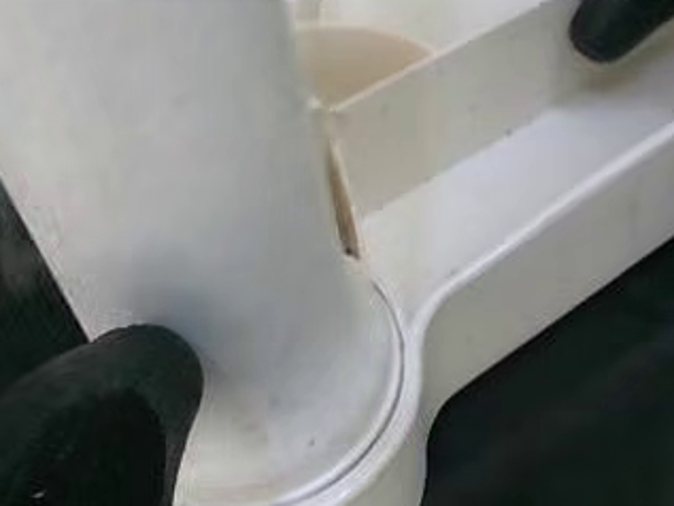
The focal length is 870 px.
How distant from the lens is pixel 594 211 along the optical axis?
7.04 inches

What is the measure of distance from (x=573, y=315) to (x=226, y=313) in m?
0.120

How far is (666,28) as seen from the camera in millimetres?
258

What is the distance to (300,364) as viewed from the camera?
133mm

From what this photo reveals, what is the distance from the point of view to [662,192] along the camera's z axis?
193 millimetres

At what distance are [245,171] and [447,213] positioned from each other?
0.432 feet

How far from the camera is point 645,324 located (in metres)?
0.208

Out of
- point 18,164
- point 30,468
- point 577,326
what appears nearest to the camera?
point 30,468

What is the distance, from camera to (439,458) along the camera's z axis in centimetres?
19.2

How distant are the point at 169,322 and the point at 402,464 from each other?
6.6 cm

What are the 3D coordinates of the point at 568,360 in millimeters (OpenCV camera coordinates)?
(56, 26, 205)

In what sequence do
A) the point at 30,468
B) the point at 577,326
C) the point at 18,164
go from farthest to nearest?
1. the point at 577,326
2. the point at 18,164
3. the point at 30,468

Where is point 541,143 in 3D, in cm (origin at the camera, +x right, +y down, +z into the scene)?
(5.8, -3.1, 23.9)

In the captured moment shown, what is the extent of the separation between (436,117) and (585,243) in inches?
2.34

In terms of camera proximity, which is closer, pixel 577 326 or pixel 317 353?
pixel 317 353

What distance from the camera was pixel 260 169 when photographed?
0.104 meters

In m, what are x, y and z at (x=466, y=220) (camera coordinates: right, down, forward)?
(0.034, -0.009, 0.226)

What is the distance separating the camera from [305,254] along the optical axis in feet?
0.395

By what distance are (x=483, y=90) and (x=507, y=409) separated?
0.086 metres

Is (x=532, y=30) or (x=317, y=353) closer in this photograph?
(x=317, y=353)

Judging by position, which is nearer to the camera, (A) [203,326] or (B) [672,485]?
(A) [203,326]

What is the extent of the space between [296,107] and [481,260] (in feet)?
0.226

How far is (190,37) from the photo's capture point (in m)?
0.092
